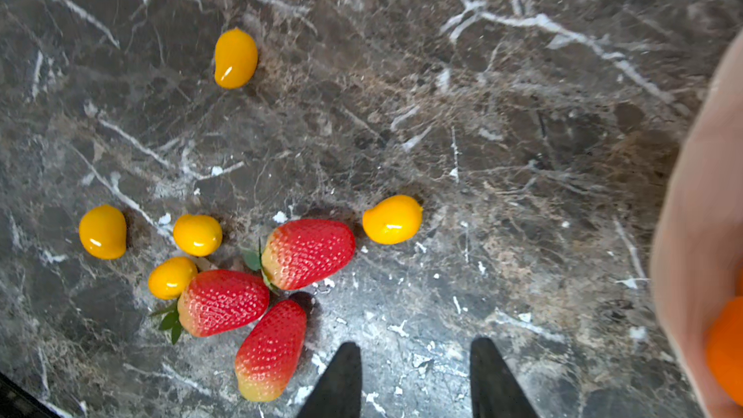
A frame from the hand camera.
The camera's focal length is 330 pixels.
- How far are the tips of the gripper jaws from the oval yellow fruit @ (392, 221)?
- 11.3 centimetres
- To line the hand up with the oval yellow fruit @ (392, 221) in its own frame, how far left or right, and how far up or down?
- 1.3 centimetres to the left / 3.2 centimetres down
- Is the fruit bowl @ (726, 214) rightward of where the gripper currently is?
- yep
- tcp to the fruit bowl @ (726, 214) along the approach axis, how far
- 7.6 centimetres
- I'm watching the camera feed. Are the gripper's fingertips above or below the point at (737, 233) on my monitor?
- below
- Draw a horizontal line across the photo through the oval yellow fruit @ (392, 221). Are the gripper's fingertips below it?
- yep
